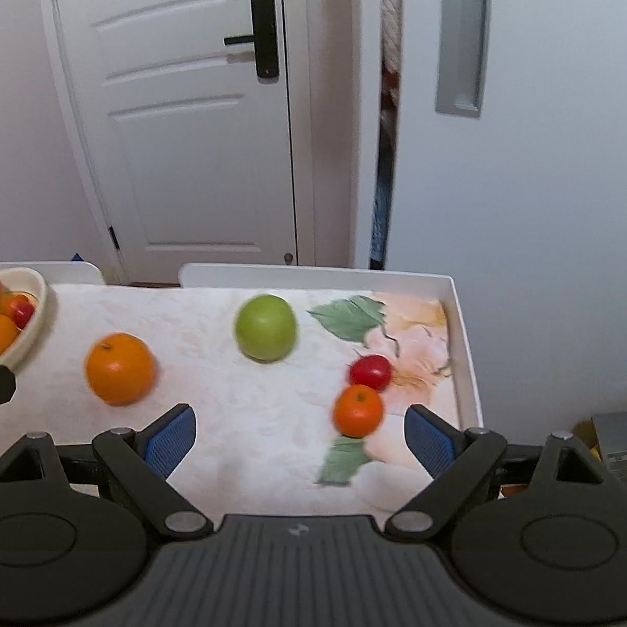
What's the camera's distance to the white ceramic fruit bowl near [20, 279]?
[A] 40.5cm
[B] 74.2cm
[A] 40.5cm

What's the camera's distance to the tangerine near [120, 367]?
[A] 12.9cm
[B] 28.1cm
[B] 28.1cm

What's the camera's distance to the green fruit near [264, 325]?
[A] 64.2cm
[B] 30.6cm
[B] 30.6cm

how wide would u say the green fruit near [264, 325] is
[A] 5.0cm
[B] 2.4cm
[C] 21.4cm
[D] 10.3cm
[A] 5.0cm

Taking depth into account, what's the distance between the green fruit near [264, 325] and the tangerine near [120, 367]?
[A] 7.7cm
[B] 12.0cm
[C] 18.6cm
[B] 12.0cm

